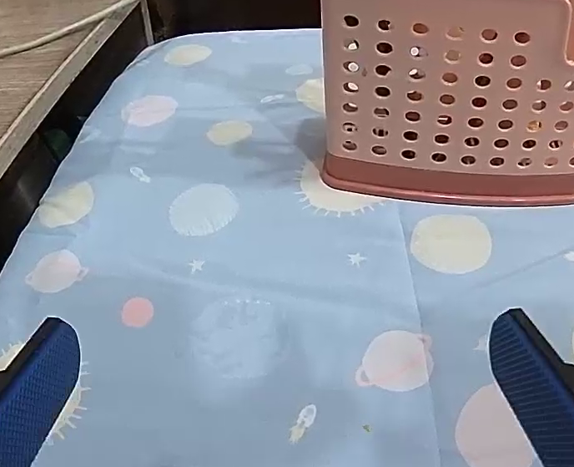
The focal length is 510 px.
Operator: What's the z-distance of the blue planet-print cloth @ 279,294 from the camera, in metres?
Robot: Somewhere near 0.284 m.
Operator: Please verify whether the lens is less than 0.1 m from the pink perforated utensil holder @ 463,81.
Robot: No.
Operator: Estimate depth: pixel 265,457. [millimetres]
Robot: Estimated at 223 mm.
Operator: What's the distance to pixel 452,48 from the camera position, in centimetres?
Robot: The depth is 24.9 cm.
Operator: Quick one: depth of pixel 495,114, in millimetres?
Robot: It's about 274 mm away.
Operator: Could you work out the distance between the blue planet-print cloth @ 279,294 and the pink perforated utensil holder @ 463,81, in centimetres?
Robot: Just about 15.5 cm.
